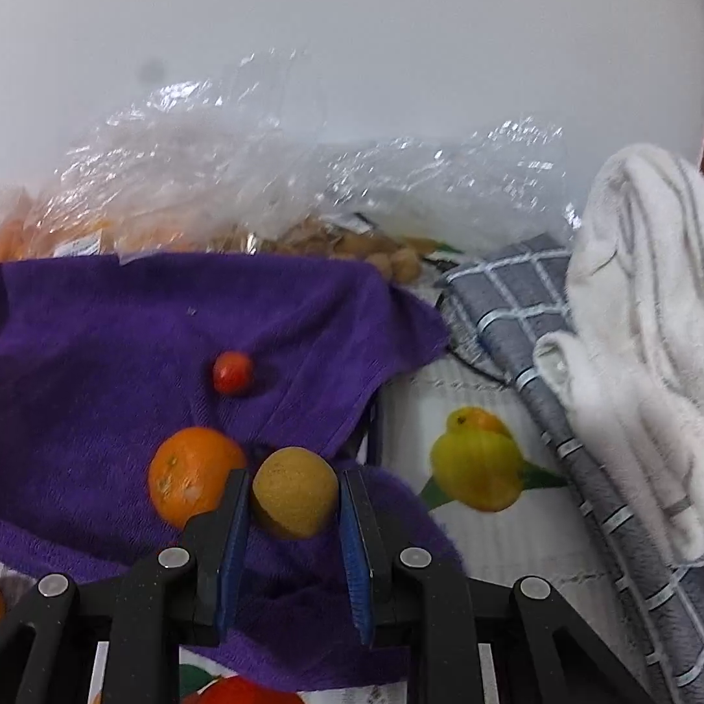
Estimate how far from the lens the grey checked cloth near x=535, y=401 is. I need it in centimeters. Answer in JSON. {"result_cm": 17.1}
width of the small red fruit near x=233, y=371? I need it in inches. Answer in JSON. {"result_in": 0.8}
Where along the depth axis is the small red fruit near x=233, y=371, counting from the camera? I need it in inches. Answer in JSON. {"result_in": 7.7}
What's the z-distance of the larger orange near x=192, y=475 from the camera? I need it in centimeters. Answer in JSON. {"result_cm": 13.9}
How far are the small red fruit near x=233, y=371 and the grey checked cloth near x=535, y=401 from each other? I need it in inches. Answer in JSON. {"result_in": 6.0}
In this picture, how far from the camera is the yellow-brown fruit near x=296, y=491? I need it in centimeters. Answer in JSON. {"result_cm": 10.8}
